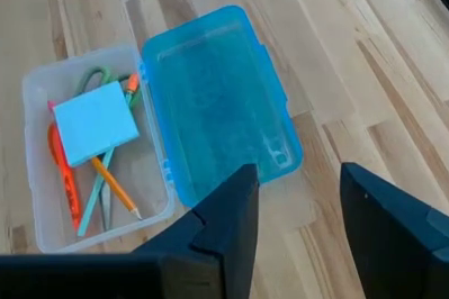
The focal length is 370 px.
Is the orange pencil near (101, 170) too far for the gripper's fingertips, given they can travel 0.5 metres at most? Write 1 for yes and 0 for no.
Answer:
0
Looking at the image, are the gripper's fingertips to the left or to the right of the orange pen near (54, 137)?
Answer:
right
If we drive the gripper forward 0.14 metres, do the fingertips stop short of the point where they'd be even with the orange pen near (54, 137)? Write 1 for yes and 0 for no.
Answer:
1
